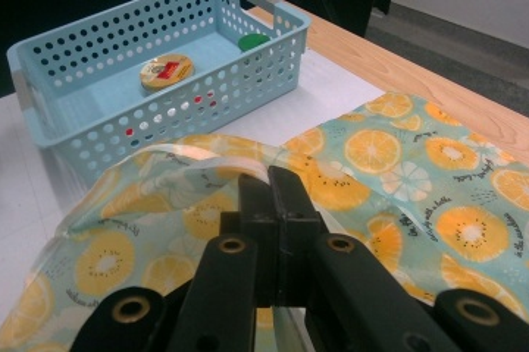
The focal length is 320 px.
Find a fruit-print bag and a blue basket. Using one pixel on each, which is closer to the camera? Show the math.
Fruit-print bag: pixel (443, 204), depth ≈ 27.0 cm
Blue basket: pixel (147, 27), depth ≈ 44.4 cm
Comparison: 27.0 < 44.4
Closer: fruit-print bag
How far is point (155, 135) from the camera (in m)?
0.321
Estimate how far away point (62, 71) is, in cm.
42.2
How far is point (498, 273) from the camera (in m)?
0.233
